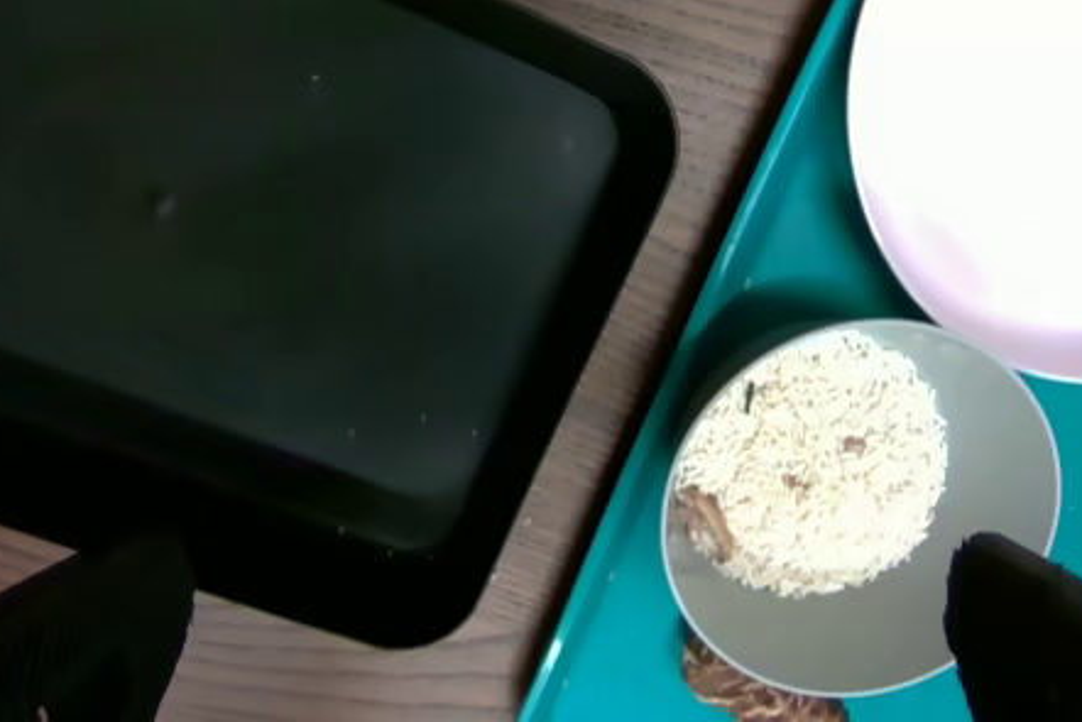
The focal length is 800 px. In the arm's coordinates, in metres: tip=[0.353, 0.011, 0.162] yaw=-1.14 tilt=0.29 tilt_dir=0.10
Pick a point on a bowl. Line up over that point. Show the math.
Bowl: pixel (845, 644)
Going straight down, the gripper lands at: (520, 297)
Offset right in the image ≈ 0.103 m
Offset up in the image ≈ -0.109 m
Image right, in the arm's axes = (cos(yaw), sin(yaw)) = (cos(-1.14), sin(-1.14)) = (0.418, -0.909)
Image up, in the arm's axes = (-sin(yaw), cos(yaw)) = (0.909, 0.418)
Move = offset right × image right + offset up × image up = 0.103 × (0.418, -0.909) + (-0.109) × (0.909, 0.418) = (-0.056, -0.139) m
Target = tip + move = (0.353, 0.011) + (-0.056, -0.139) = (0.297, -0.128) m
Length of the move = √((-0.056)² + (-0.139)²) = 0.150 m
Lined up before moving (within 0.02 m)? 0.150 ≥ 0.02, so no
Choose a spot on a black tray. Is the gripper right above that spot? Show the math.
Black tray: pixel (223, 187)
Going straight down, the gripper lands at: (520, 297)
Offset right in the image ≈ -0.091 m
Offset up in the image ≈ 0.035 m
Image right, in the arm's axes = (cos(yaw), sin(yaw)) = (cos(-1.14), sin(-1.14)) = (0.418, -0.909)
Image up, in the arm's axes = (-sin(yaw), cos(yaw)) = (0.909, 0.418)
Move = offset right × image right + offset up × image up = -0.091 × (0.418, -0.909) + 0.035 × (0.909, 0.418) = (-0.006, 0.097) m
Target = tip + move = (0.353, 0.011) + (-0.006, 0.097) = (0.347, 0.108) m
Length of the move = √((-0.006)² + 0.097²) = 0.097 m
Lined up (within 0.02 m)? 0.097 ≥ 0.02, so no
